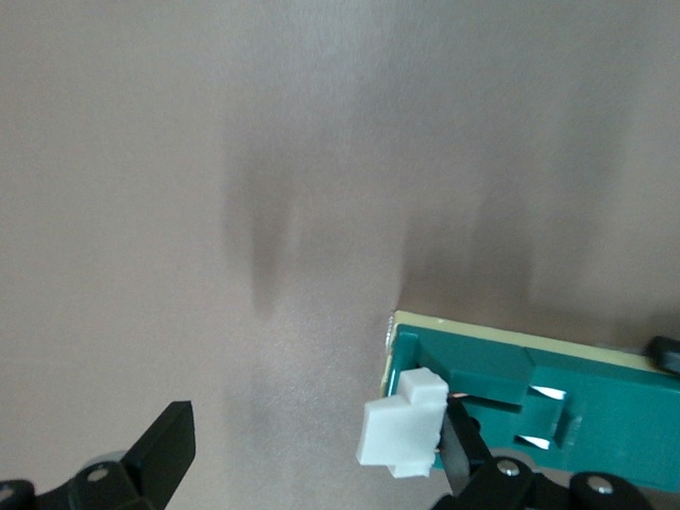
Q1. How wide is the white lever at (404, 436) where the fingers would close on it?
A1. 0.026 meters

Q2. How far back from the lens is the white lever at (404, 436)?
A2. About 0.137 meters.

Q3. What's the span of the white lever at (404, 436) along its longest direction?
A3. Around 0.038 meters long.

